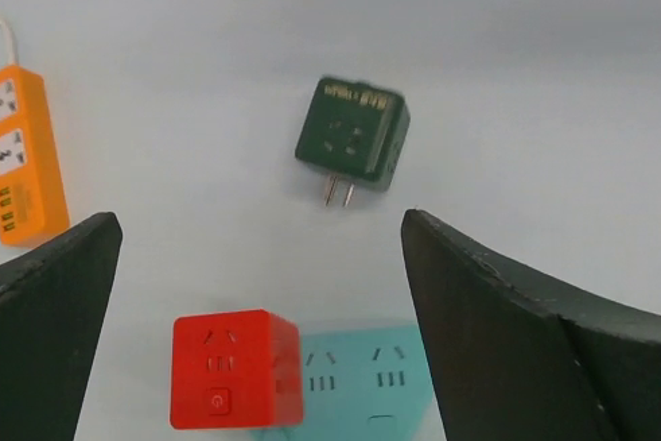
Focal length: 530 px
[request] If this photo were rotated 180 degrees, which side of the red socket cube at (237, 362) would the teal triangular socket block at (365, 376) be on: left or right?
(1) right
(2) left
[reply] 2
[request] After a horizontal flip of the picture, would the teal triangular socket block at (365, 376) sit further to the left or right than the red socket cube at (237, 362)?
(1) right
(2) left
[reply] 2
